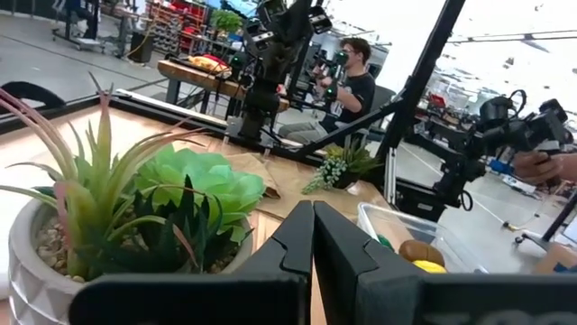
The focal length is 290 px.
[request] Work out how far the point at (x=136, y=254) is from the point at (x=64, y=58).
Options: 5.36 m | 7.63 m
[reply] 5.36 m
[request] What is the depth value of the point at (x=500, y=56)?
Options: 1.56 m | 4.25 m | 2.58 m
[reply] 4.25 m
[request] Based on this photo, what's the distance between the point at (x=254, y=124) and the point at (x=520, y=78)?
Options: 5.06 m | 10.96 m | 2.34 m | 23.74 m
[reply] 5.06 m
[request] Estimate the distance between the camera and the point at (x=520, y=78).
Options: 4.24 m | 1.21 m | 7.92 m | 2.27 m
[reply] 4.24 m
